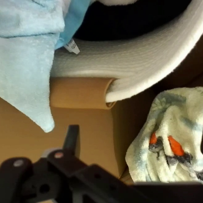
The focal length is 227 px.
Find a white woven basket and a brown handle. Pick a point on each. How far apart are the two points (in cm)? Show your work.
White woven basket: pixel (148, 83), depth ≈ 19.4 cm
Brown handle: pixel (80, 92), depth ≈ 22.9 cm
Gap across the image ≈ 6.2 cm
Depth gap = 22.9 - 19.4 = 3.5 cm
Total distance = √(gap across the image² + depth gap²) = √(6.2² + 3.5²) = 7.1 cm
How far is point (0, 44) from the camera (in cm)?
24.0
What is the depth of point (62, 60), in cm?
32.8
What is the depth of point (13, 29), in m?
0.260
